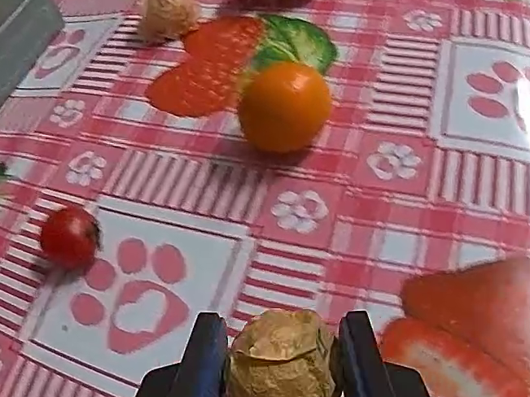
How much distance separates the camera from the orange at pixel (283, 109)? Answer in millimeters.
Its depth is about 175 millimeters.

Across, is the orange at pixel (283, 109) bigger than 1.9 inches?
no

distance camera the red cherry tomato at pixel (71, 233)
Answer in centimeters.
It's about 16.8 centimeters away.

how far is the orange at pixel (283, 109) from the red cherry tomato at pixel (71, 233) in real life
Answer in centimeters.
Approximately 8.8 centimeters.

